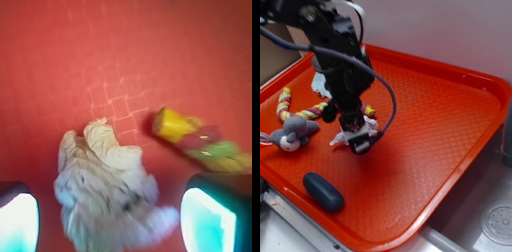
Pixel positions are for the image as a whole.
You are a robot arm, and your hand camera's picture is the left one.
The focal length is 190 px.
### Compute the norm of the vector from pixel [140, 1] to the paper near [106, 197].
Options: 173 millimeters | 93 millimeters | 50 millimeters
93 millimeters

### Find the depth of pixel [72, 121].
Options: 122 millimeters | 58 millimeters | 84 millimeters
84 millimeters

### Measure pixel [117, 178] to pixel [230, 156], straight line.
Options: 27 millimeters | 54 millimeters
54 millimeters

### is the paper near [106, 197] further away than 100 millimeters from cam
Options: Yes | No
No

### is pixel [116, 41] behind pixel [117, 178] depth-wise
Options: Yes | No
Yes

